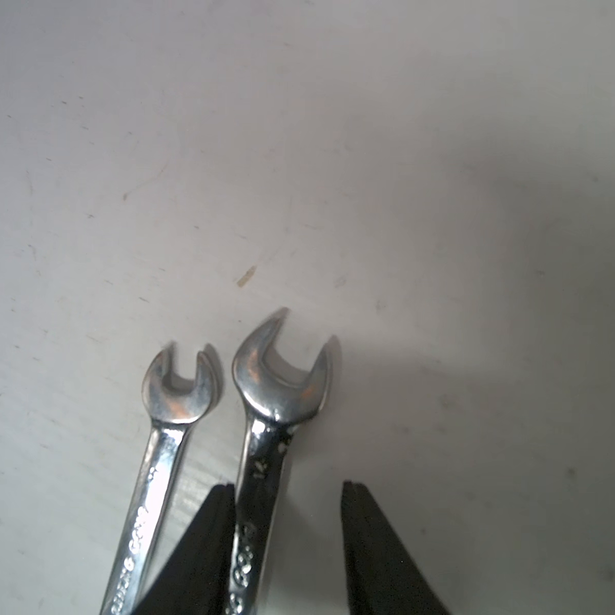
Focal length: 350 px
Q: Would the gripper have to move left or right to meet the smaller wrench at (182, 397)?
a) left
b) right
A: a) left
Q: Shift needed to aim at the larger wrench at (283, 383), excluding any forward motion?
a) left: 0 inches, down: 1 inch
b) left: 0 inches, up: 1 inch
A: b) left: 0 inches, up: 1 inch
